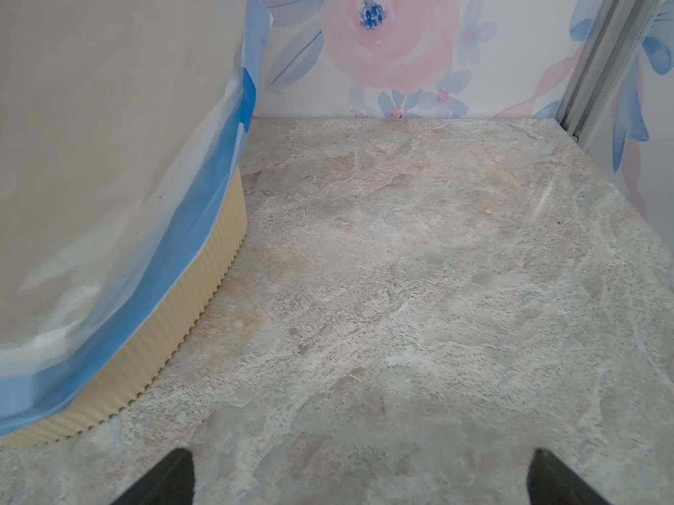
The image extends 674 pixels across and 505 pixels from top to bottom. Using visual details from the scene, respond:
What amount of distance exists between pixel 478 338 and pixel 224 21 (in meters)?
0.207

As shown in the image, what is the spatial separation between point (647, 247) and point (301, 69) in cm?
38.2

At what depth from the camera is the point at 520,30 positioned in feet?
1.257

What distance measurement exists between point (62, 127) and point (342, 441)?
0.520ft

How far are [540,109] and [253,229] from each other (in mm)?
398

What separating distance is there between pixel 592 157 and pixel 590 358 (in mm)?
322

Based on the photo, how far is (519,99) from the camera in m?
0.429

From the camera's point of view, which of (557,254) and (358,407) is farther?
(557,254)

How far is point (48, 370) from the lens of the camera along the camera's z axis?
0.122 m

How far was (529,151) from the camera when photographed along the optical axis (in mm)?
353

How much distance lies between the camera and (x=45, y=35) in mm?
94

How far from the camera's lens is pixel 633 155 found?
1.145 ft

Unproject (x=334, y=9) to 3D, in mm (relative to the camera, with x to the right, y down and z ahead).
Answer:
(0, -239, 380)

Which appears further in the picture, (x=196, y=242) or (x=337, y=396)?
(x=337, y=396)

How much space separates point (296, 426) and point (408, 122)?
33.4 centimetres

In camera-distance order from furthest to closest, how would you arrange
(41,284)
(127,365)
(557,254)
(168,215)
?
1. (557,254)
2. (127,365)
3. (168,215)
4. (41,284)

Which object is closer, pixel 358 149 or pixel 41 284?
pixel 41 284

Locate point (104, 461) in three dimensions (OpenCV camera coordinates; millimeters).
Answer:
(-109, 93, 169)

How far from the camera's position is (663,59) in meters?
0.316

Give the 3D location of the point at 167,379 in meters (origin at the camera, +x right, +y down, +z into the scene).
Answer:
(-0.093, 0.066, 0.196)

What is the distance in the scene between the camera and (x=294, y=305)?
0.229 m

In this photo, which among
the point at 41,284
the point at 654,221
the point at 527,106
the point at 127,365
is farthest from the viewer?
the point at 527,106

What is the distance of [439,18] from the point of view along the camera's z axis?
38.1 centimetres
